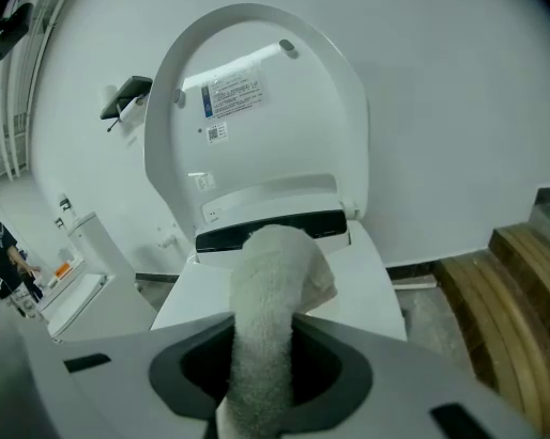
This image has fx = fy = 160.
> Which is at a greater distance from the camera, the seat at pixel 373,286 or the white terry cloth at pixel 266,308?
seat
> What's the z-distance of the spot at 272,94 from the camera? Measure in m. No need to be exact.
0.28
> Please report the distance between the lens and the spot at 176,207. Measure in m. No need to be exact.
0.34
> How far away from the viewer does the spot at 367,251 sit? Measure in m. No need to be exact.
0.23
> quick check: the spot at 223,307 or the spot at 401,153 closer to cam?
spot at 223,307
> The spot at 271,311 or the spot at 407,185: which one is nearer the camera?
spot at 271,311
> distance the seat at pixel 373,286 and the spot at 272,94
Measure in m. No need to be exact.
0.37
> What's the distance between the white terry cloth at pixel 266,308 and the spot at 176,207? Measure in m. No need to be exact.
0.35
